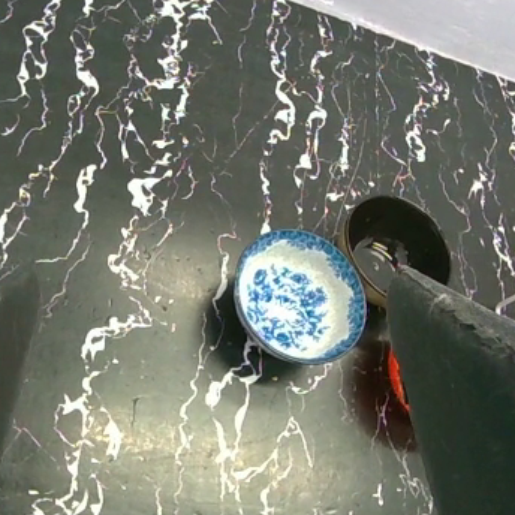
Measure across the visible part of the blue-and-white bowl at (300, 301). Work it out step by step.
Real size ≈ 11.2 cm
Edge pixels: (300, 231), (300, 363)
Apparent size = 363 - 231 = 132 px
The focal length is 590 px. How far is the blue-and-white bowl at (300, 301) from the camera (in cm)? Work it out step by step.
Depth = focal length * real size / apparent size = 590 * 11.2 / 132 = 50.1 cm
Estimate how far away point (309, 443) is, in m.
0.483
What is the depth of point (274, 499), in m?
0.453
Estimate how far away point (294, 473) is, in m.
0.467
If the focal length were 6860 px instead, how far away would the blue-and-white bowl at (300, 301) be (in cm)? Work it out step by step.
Depth = focal length * real size / apparent size = 6860 * 11.2 / 132 = 582.1 cm
